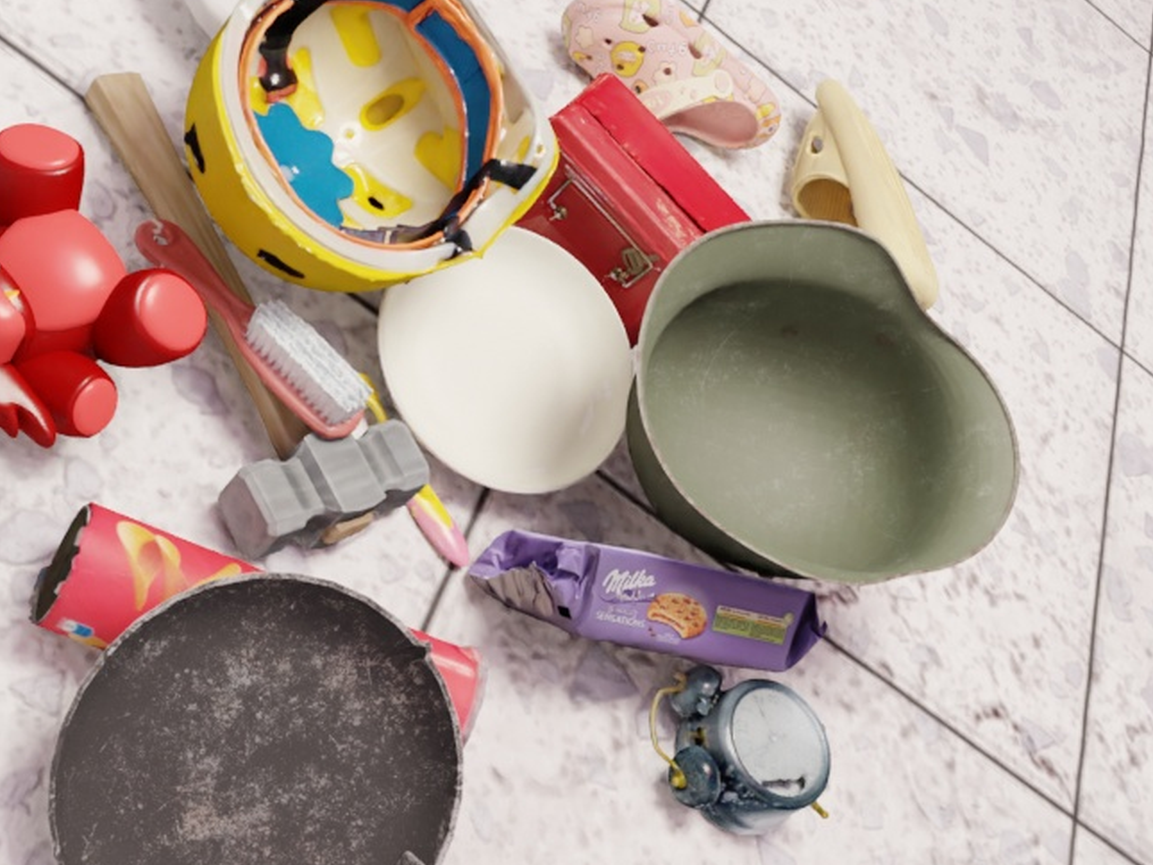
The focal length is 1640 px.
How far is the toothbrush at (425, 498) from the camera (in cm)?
100.1
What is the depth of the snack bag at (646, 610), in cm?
99.4
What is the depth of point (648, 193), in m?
1.07
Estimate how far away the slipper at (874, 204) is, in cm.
132.2
